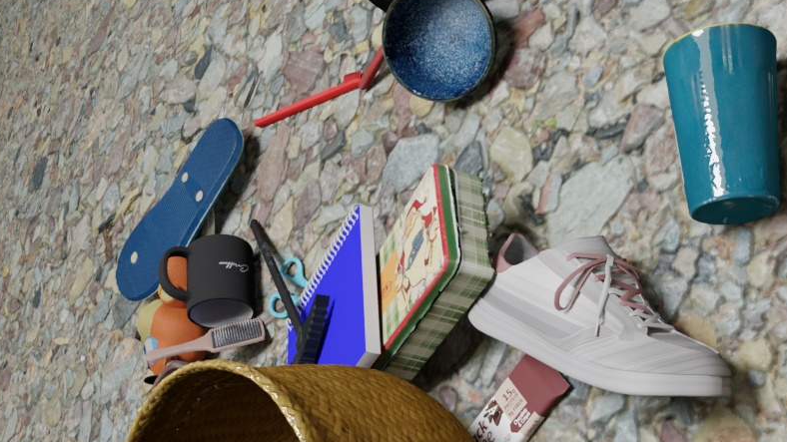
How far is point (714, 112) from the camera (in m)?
0.594
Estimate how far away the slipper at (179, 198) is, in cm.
121.2
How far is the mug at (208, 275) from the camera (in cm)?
107.1
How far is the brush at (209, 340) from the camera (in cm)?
103.6
